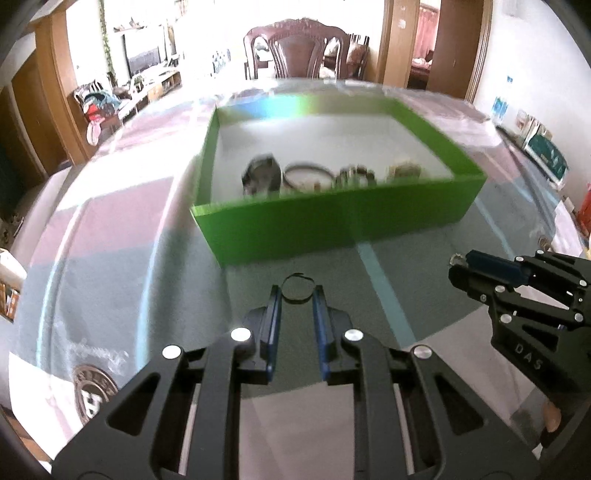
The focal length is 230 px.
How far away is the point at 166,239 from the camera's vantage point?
7.49 inches

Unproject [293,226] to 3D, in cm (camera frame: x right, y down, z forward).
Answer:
(-0.2, -0.6, 16.2)

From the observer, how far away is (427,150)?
9.98 inches

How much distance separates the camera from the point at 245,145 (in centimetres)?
30.5

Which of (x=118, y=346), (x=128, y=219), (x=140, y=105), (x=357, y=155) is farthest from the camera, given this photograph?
(x=140, y=105)

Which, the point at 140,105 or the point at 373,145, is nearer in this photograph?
the point at 373,145

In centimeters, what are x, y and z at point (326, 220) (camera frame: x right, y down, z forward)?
(2.2, -1.0, 16.5)

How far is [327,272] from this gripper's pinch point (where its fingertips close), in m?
0.063

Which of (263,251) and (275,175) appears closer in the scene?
(263,251)

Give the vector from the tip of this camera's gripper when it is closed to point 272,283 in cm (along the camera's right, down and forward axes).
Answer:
(-1.9, 0.5, 5.1)

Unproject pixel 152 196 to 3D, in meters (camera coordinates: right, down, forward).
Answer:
(-0.185, -0.048, 0.250)

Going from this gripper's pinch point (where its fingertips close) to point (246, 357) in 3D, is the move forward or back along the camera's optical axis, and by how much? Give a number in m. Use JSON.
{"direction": "back", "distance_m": 0.061}

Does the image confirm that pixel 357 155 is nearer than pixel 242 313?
No

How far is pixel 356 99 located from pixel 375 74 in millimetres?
2140

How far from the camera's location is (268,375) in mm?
65

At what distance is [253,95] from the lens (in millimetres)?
468

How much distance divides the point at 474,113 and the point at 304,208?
2.779ft

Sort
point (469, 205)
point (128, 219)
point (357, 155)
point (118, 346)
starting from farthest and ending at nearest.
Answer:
point (357, 155)
point (128, 219)
point (469, 205)
point (118, 346)

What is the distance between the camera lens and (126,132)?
394 millimetres

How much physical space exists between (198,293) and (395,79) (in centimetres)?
240.9

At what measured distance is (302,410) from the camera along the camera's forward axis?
12.0cm

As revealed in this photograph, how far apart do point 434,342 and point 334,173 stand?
21.2cm

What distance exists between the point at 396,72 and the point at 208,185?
7.656ft

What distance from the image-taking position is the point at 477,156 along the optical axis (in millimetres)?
340

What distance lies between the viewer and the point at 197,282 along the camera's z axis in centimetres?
17.9

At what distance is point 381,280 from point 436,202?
0.088m

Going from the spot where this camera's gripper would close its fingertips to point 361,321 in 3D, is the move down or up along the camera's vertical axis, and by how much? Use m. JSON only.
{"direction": "down", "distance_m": 0.032}
